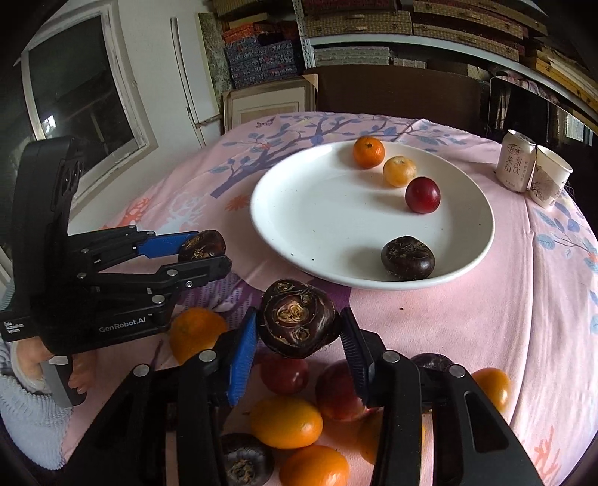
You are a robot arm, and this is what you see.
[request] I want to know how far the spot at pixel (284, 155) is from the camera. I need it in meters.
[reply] 0.377 meters
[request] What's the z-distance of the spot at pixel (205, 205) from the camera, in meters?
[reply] 0.310 meters
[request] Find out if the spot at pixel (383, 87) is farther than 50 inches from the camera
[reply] No
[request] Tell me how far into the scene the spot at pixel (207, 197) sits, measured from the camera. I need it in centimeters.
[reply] 32.5 centimeters
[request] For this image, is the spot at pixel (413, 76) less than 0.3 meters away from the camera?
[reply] No
